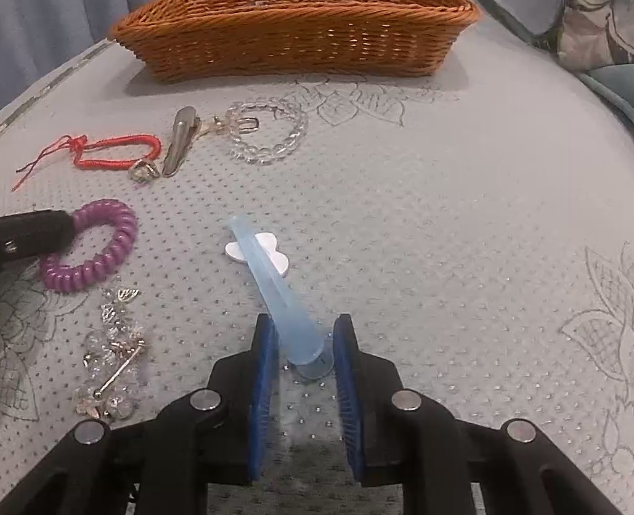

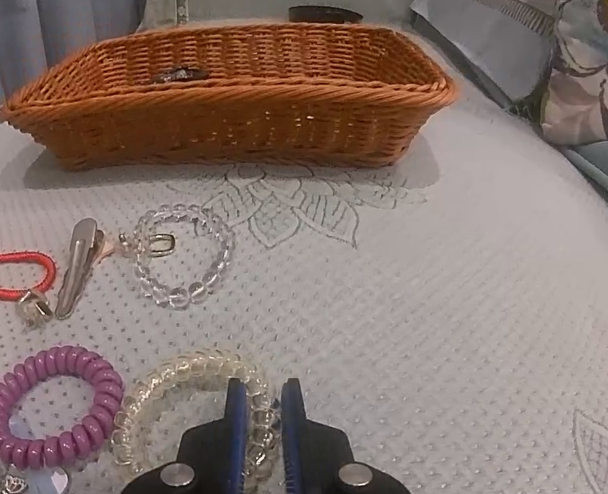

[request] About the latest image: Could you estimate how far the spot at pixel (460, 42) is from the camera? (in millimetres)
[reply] 648 millimetres.
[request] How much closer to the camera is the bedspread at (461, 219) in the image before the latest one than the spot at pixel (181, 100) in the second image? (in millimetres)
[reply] 39 millimetres.
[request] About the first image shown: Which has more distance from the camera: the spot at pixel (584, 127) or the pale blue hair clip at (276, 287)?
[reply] The spot at pixel (584, 127).
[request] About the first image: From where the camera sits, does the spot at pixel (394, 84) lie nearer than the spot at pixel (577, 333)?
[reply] No.
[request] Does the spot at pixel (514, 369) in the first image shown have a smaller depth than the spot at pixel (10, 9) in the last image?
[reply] Yes.
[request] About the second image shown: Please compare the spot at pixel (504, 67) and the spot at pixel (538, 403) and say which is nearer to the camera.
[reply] The spot at pixel (538, 403).
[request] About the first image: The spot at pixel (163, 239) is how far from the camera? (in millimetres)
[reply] 163 millimetres.
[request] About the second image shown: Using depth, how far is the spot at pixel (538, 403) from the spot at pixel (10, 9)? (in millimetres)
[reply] 955 millimetres.
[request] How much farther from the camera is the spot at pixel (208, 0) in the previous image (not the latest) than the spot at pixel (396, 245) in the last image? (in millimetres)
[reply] 141 millimetres.
